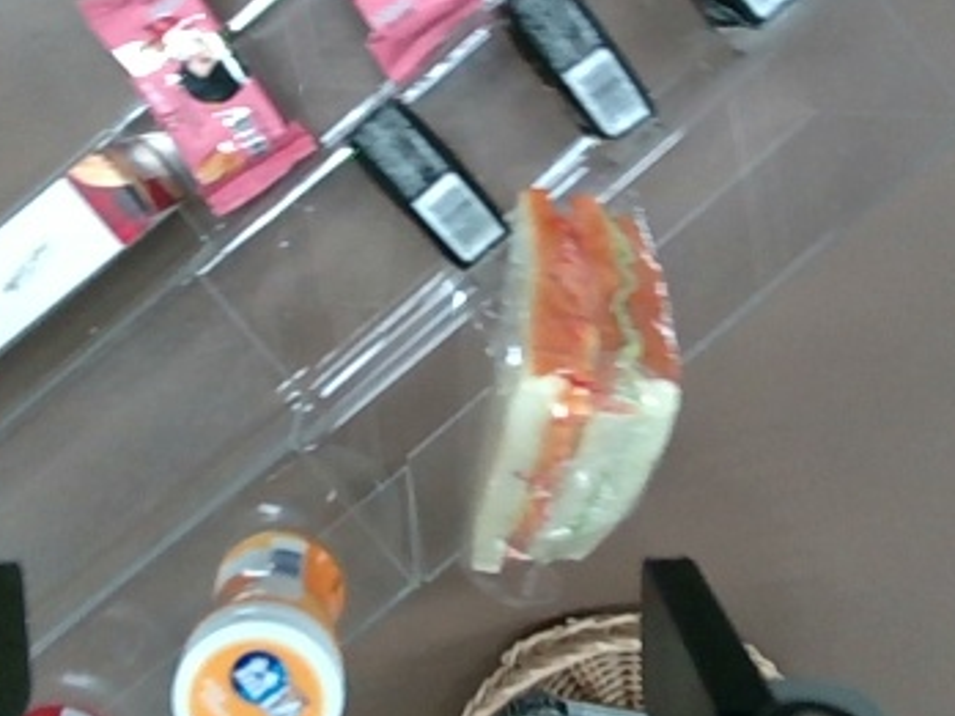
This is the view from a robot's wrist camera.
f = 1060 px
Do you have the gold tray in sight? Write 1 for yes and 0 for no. 0
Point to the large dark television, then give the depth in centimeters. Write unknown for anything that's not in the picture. unknown
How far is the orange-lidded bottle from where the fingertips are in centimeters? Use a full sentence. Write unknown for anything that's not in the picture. The gap between the jaw tips and the orange-lidded bottle is about 21.6 centimeters.
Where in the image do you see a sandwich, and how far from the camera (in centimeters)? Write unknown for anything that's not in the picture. column 585, row 385, 31.8 centimeters
